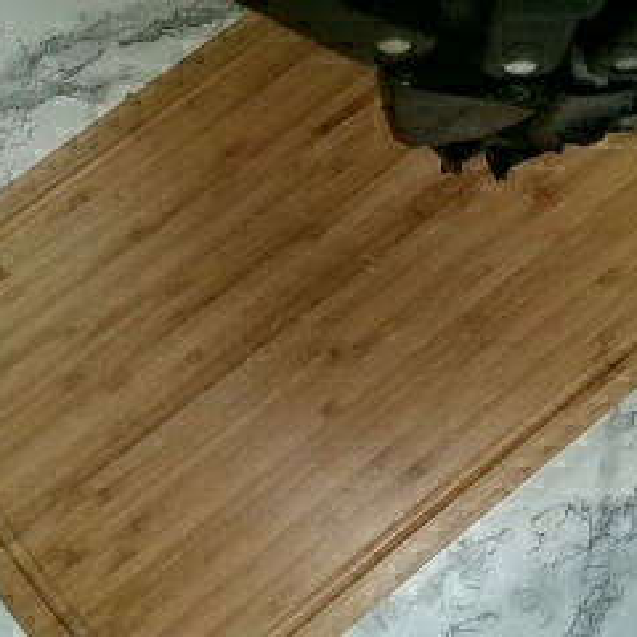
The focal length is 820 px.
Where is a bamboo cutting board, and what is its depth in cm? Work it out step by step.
Position in the image: (290, 346)
Opposite edges: (141, 92), (459, 533)
Apparent size = sqrt((459 - 141)^2 + (533 - 92)^2) = 544 px
True size: about 29.2 cm
Depth = focal length * true size / apparent size = 820 * 29.2 / 544 = 44.0 cm
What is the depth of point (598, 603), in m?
0.400
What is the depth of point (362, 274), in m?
0.431
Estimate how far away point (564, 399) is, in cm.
41.5
